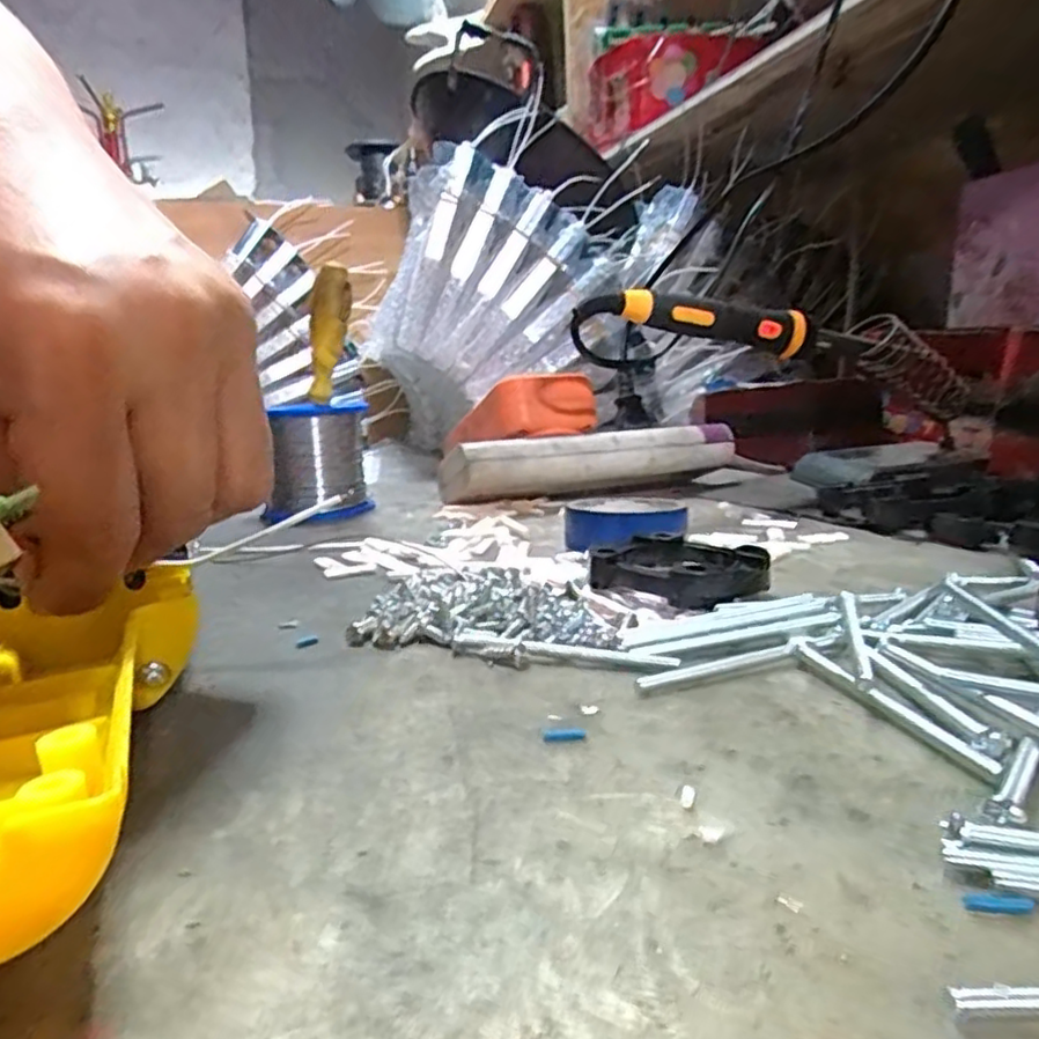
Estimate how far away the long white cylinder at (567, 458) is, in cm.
45.0
